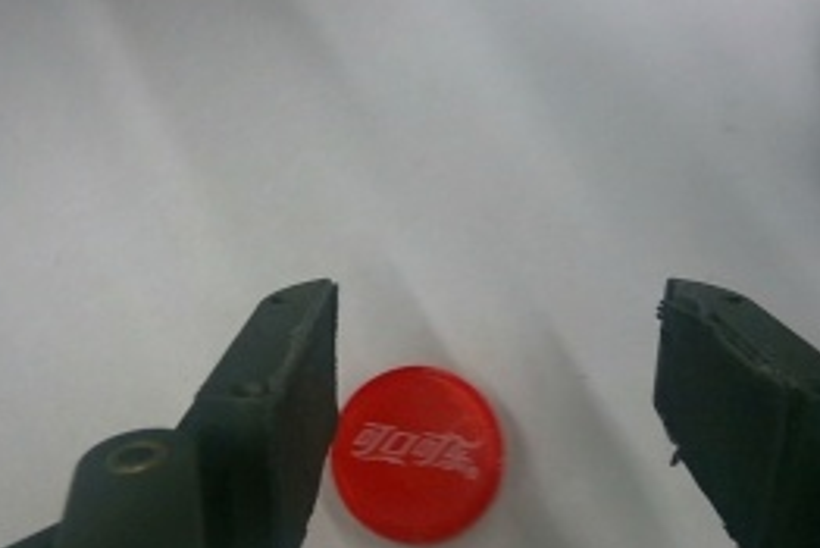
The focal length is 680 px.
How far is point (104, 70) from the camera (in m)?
0.15
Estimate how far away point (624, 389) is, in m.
0.12
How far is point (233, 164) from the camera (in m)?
0.14
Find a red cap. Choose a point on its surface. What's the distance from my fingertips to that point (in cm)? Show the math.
Where the fingertips would meet: pixel (490, 342), depth: about 11.2 cm
Red cap: pixel (417, 452), depth: about 11.7 cm
Ahead = object depth - fingertip depth = 11.7 - 11.2 = 0.5 cm
Right of the fingertips: about -1.2 cm
Down from the fingertips: about 1.9 cm
Distance = sqrt(ahead^2 + right^2 + down^2) = sqrt(0.5^2 + (-1.2)^2 + 1.9^2) = 2.3 cm
